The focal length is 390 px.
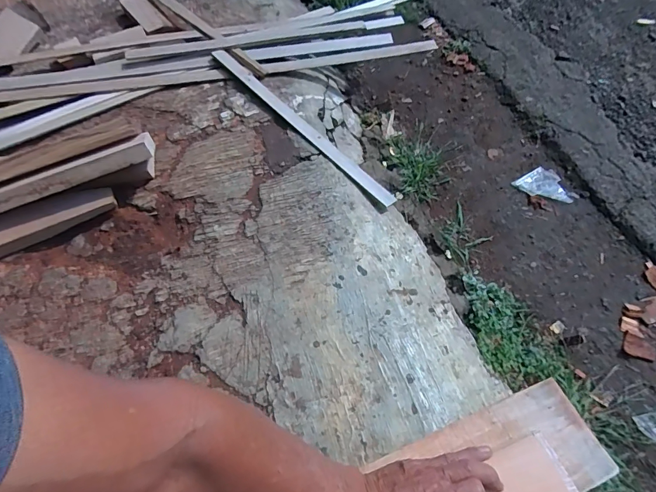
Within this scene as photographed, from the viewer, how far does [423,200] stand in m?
0.835

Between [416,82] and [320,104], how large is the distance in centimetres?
31.6

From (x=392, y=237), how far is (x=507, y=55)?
0.711 metres

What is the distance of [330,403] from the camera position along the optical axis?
537 millimetres

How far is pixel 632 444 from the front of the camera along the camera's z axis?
58.9 centimetres

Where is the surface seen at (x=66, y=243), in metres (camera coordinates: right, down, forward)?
(-0.485, -0.005, 0.708)

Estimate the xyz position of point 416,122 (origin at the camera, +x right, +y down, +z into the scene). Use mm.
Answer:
(218, -307, 958)

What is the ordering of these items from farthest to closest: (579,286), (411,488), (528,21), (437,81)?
1. (528,21)
2. (437,81)
3. (579,286)
4. (411,488)

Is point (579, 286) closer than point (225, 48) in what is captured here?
Yes

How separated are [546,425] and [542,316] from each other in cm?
27.3

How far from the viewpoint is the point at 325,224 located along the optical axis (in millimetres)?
685

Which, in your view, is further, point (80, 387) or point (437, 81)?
point (437, 81)

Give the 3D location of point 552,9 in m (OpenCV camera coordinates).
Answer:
(0.732, -0.772, 1.263)

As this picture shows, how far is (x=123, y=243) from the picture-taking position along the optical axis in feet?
2.312

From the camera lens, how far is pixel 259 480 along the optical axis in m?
0.287

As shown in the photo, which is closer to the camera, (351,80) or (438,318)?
(438,318)

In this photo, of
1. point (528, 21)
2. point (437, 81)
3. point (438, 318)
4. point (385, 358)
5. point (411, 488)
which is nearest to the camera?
point (411, 488)

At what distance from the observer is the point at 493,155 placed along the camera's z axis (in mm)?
901

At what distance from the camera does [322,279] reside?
24.72 inches

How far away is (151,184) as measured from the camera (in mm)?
749

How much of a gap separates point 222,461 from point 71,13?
126.3 centimetres

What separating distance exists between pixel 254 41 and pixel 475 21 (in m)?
0.654

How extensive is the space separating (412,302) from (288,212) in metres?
0.268
